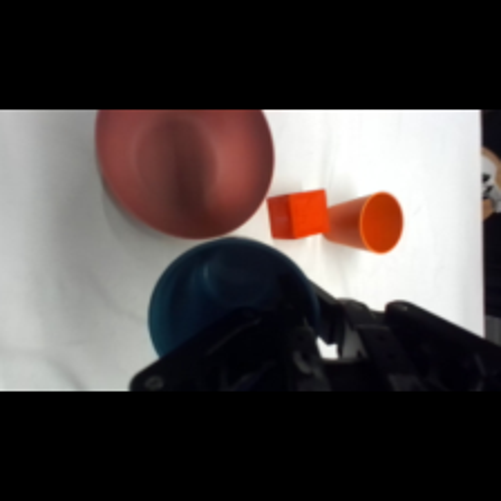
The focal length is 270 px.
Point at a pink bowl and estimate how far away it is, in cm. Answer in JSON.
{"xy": [184, 173], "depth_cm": 31.6}
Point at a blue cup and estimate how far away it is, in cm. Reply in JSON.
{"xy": [213, 280], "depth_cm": 17.2}
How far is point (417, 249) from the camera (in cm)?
51.0
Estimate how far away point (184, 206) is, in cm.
30.8
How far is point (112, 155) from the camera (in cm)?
26.6
